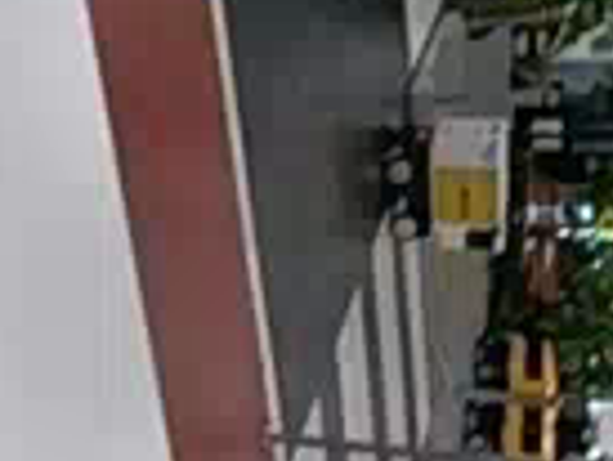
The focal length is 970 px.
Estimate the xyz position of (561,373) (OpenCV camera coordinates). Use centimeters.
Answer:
(251.7, 141.9, 1033.7)

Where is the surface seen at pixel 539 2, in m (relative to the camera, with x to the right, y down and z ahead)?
(1.998, -2.005, 8.627)

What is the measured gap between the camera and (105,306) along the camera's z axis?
1.770ft

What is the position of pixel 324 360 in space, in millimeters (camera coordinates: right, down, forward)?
(61, 579, 4499)

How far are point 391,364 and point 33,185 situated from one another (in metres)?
5.579

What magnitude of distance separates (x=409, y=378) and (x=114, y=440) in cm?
614.5

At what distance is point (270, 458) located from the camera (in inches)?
147.14

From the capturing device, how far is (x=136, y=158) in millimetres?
2530

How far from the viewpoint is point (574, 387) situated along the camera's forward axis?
10255 mm

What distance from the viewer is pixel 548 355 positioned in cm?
1003.3

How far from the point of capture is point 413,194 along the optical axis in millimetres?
5978

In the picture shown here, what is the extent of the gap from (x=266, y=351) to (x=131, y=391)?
10.146ft

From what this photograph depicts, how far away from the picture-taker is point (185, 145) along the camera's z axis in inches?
112.59

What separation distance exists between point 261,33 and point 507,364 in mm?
6692

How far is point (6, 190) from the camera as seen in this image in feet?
1.447

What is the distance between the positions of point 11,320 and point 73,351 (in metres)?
0.064

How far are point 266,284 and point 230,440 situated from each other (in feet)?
2.051

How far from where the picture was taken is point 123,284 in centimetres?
56.2
